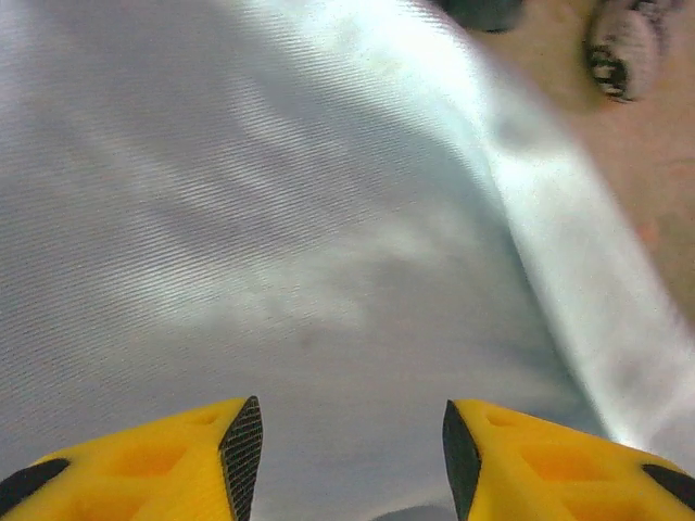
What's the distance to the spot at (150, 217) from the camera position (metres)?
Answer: 0.13
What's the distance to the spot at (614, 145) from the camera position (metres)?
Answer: 0.28
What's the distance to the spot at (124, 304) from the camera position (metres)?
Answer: 0.13
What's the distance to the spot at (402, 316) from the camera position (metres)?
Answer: 0.19
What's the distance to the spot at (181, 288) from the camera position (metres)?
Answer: 0.14
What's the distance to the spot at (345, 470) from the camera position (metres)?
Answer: 0.18
